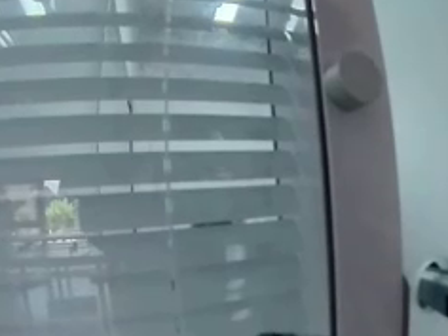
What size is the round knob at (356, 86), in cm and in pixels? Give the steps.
Real size ≈ 3.1 cm
Edge pixels: (334, 64), (372, 102)
Apparent size = √((372 − 334)² + (102 − 64)²) = 54 px
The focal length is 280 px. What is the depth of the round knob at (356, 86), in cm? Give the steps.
Depth = focal length × real size / apparent size = 280 × 3.1 / 54 = 16.1 cm
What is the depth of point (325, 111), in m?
0.16
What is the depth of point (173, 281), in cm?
13.2
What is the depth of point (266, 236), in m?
0.15
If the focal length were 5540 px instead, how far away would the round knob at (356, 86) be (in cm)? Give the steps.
Depth = focal length × real size / apparent size = 5540 × 3.1 / 54 = 318.0 cm
